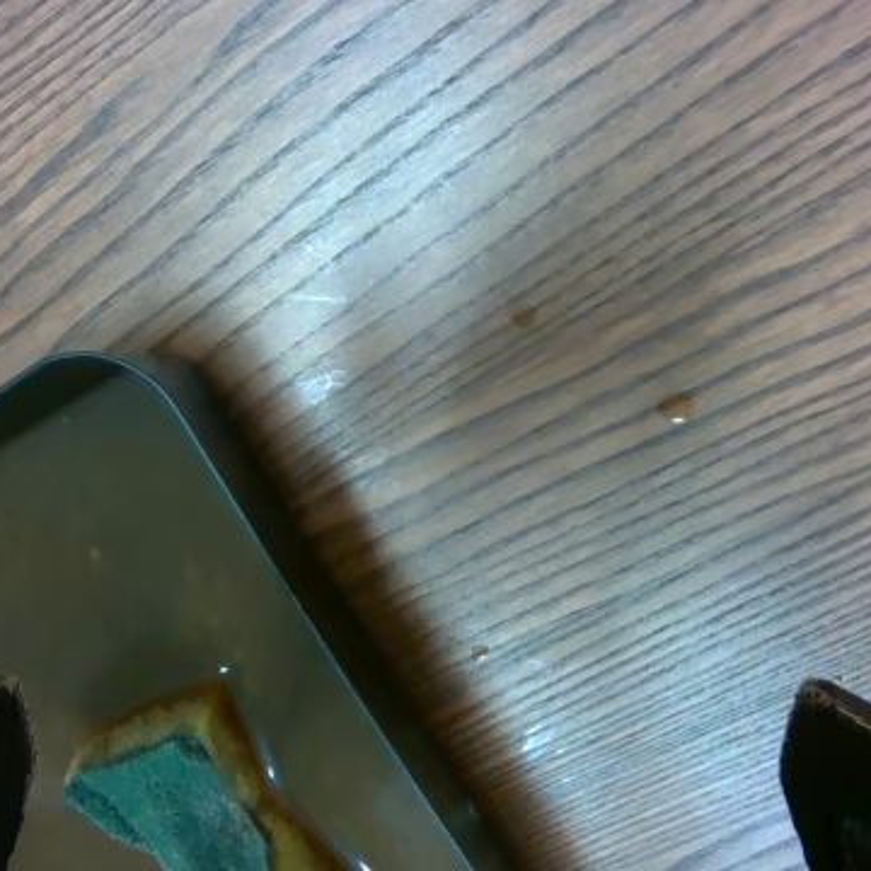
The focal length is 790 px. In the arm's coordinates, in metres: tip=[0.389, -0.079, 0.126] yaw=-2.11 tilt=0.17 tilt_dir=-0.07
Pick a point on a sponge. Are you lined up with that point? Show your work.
Sponge: at (165, 782)
Where the gripper would land: (443, 430)
Gap right in the image: about -0.080 m
Gap up in the image: about -0.104 m
Image right, in the arm's axes = (cos(yaw), sin(yaw)) = (cos(-2.11), sin(-2.11)) = (-0.513, -0.858)
Image up, in the arm's axes = (-sin(yaw), cos(yaw)) = (0.858, -0.513)
Move = gap right * image right + gap up * image up = -0.080 * (-0.513, -0.858) + (-0.104) * (0.858, -0.513) = (-0.048, 0.122) m
New position = tip + move = (0.389, -0.079) + (-0.048, 0.122) = (0.341, 0.043) m
Distance to move = sqrt((-0.048)^2 + 0.122^2) = 0.131 m
Lined up (within 0.02 m)? 0.131 >= 0.02, so no
